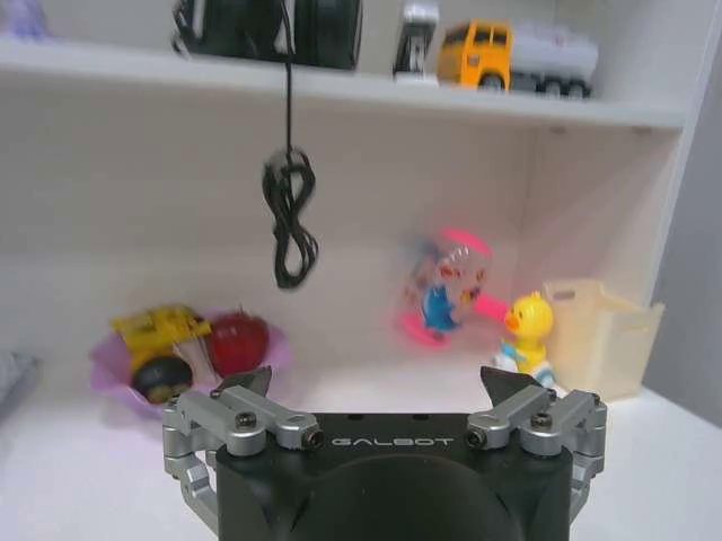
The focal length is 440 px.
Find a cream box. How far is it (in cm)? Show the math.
Location: (597, 331)
Edge pixels: (552, 326), (649, 356)
Apparent size = sqrt((649 - 552)^2 + (356 - 326)^2) = 102 px
Actual size ≈ 12.0 cm
Distance = focal length * actual size / apparent size = 440 * 12.0 / 102 = 51.8 cm
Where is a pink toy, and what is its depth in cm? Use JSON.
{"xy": [447, 286], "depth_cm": 62.3}
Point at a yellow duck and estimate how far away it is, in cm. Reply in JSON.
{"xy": [527, 329], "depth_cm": 53.8}
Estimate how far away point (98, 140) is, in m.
0.51
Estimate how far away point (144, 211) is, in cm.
55.0
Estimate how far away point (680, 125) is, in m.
0.49
